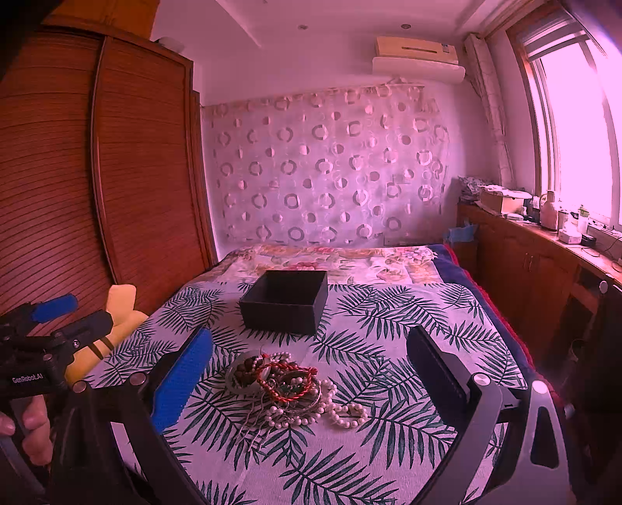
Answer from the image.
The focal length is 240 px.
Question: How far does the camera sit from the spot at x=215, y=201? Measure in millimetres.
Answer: 2331

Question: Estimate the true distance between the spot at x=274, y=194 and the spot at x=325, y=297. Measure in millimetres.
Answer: 1941

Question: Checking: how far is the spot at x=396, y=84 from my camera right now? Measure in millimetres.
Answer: 1652

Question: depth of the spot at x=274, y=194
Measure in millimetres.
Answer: 2221

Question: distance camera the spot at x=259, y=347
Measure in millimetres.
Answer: 354

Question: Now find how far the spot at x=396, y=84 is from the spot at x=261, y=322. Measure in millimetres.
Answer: 2329

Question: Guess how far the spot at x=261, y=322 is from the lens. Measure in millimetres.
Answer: 386

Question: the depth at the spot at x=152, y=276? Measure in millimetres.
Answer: 1002

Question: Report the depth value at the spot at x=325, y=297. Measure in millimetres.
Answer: 455

